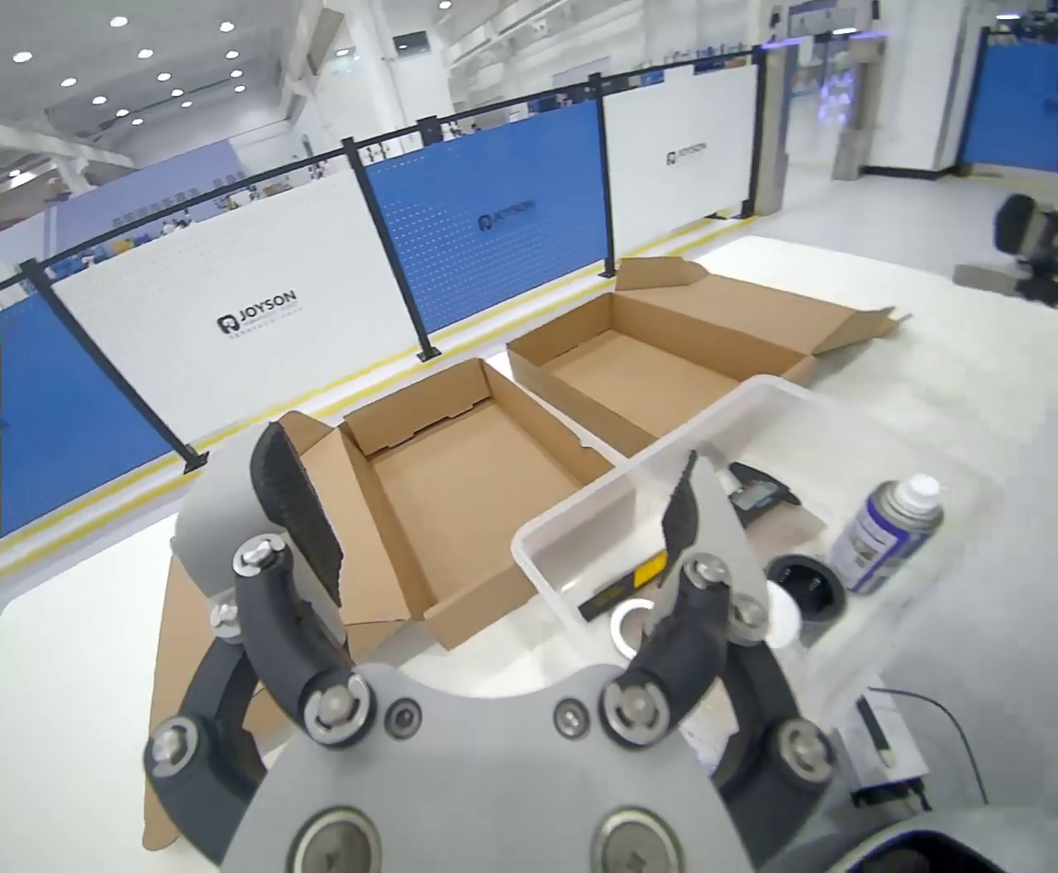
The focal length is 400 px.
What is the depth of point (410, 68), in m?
2.714
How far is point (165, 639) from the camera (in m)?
0.399
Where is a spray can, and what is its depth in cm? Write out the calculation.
Pixel: (890, 528)
Endpoints: (863, 506), (912, 555)
Apparent size = √((912 − 863)² + (555 − 506)²) = 69 px
Physical size ≈ 4.5 cm
Distance = focal length × physical size / apparent size = 400 × 4.5 / 69 = 26.1 cm
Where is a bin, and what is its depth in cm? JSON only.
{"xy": [768, 397], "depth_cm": 37.4}
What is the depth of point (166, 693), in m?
0.352
